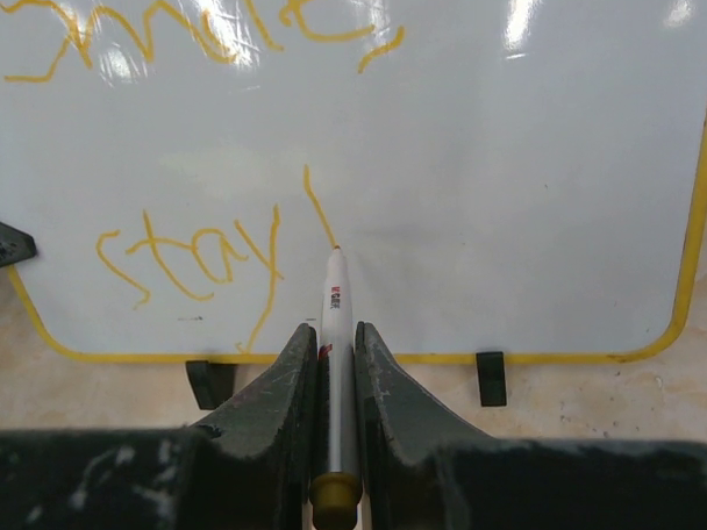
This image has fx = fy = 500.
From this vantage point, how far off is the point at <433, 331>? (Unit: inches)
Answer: Close to 9.9 in.
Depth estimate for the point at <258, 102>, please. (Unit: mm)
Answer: The point at <258, 102> sits about 216 mm away.
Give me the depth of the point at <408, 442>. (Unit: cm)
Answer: 6.9 cm or so.
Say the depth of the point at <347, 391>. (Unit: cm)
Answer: It's 11.2 cm away.
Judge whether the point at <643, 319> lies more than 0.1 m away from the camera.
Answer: yep
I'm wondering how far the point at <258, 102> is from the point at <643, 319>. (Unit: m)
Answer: It's about 0.197 m.
